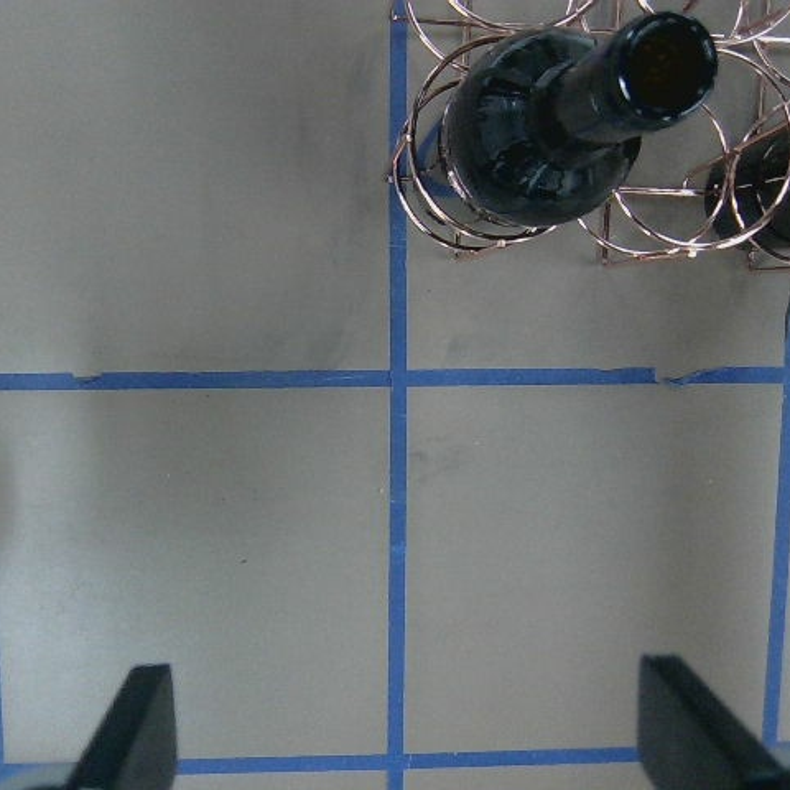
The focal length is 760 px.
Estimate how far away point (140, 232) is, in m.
0.435
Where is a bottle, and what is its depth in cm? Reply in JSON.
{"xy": [543, 124], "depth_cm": 24.2}
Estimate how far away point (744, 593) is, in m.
0.470
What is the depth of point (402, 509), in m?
0.457
